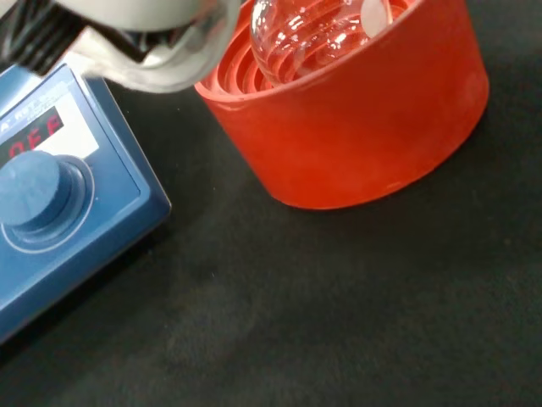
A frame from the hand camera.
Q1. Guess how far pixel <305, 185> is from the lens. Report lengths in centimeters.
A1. 17

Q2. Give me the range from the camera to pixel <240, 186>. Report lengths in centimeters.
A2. 21

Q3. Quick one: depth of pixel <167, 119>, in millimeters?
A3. 287

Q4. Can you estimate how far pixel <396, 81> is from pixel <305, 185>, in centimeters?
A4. 5

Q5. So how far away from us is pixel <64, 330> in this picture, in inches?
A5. 8

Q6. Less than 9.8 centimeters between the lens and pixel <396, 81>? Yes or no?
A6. no

